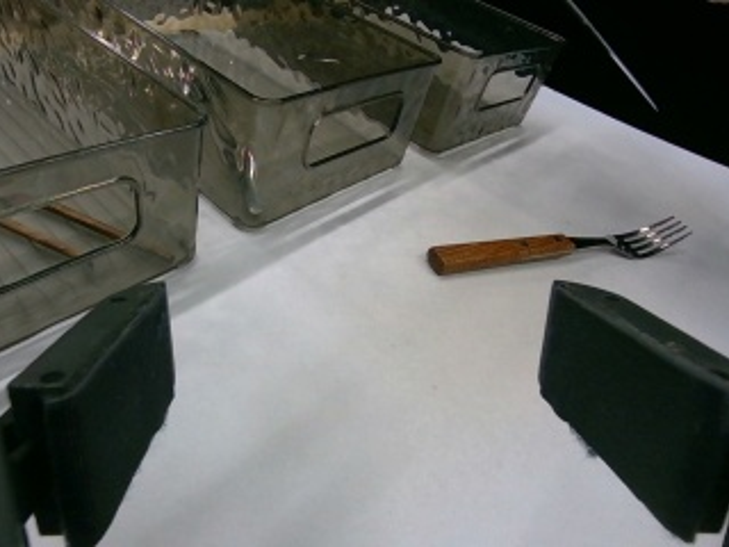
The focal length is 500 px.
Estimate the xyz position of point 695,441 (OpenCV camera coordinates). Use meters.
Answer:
(0.043, 0.022, 0.069)

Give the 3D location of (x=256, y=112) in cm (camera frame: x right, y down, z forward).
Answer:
(-4.8, -7.1, 21.6)

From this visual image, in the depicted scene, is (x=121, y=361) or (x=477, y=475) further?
(x=477, y=475)

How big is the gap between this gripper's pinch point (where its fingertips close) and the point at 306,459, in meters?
0.09

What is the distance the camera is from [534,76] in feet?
1.38

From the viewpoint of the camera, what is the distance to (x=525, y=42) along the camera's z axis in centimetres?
44.9

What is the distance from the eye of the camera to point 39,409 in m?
0.06

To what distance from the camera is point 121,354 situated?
0.07 m

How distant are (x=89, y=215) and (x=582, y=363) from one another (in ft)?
0.77

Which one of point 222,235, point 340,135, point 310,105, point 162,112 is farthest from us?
point 340,135

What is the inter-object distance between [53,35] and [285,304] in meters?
0.19

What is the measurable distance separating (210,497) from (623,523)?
15.6 cm

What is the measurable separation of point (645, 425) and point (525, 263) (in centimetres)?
24.3

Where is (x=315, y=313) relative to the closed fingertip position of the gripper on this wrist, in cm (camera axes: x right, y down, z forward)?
(-2.3, 1.1, 12.2)

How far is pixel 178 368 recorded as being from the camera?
19.3 centimetres

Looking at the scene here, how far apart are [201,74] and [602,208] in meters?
0.31

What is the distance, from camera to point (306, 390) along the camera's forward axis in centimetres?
20.2

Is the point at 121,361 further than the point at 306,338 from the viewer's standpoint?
No

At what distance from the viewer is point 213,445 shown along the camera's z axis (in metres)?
0.17

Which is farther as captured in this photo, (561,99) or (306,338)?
(561,99)

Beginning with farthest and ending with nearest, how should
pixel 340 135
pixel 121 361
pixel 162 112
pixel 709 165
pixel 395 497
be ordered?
pixel 709 165 > pixel 340 135 > pixel 162 112 > pixel 395 497 > pixel 121 361

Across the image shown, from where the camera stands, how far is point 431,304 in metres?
0.26

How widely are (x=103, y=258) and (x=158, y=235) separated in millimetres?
25

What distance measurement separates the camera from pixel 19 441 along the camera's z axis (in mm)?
61

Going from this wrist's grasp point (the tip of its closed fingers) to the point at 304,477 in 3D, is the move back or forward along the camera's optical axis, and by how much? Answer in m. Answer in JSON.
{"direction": "forward", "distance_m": 0.062}

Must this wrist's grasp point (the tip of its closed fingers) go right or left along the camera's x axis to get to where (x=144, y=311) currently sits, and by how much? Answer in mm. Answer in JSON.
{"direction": "left", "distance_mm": 38}

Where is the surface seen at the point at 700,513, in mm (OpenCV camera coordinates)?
(45, 32, 70)
